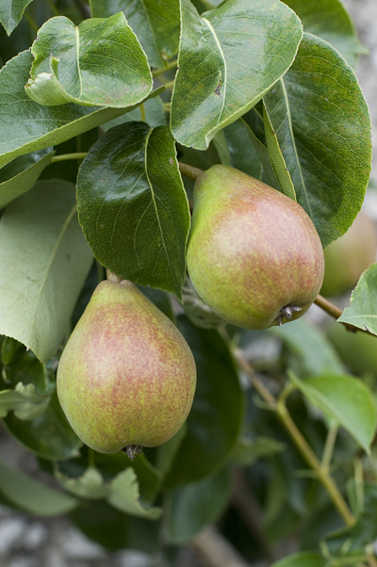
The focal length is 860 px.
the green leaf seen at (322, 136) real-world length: 10.4 cm.
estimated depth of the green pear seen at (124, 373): 38.7 cm.
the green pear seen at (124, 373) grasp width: 6.3 cm.
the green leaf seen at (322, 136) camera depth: 44.0 cm.
